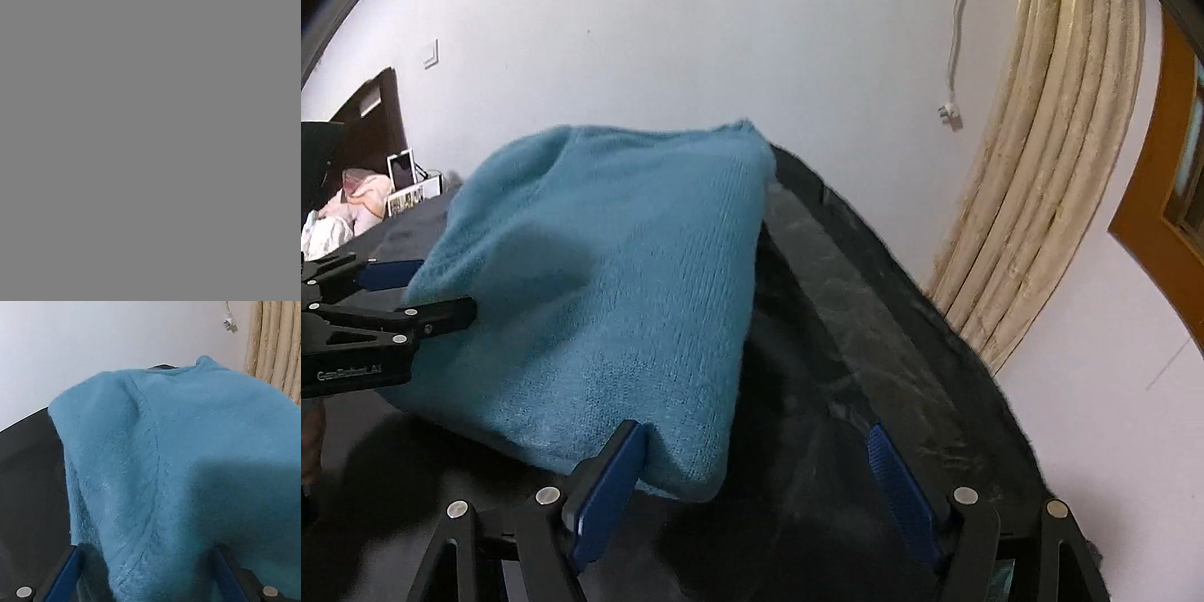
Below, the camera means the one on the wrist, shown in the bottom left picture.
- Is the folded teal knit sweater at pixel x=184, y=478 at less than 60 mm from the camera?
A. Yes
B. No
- B
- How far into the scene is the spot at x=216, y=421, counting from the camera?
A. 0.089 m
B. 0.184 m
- B
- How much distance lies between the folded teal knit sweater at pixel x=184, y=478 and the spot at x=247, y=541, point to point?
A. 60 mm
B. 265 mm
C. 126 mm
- A
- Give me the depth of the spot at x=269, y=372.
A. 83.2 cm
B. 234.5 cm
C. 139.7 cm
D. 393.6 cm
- A
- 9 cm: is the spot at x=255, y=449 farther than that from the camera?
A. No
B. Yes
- B
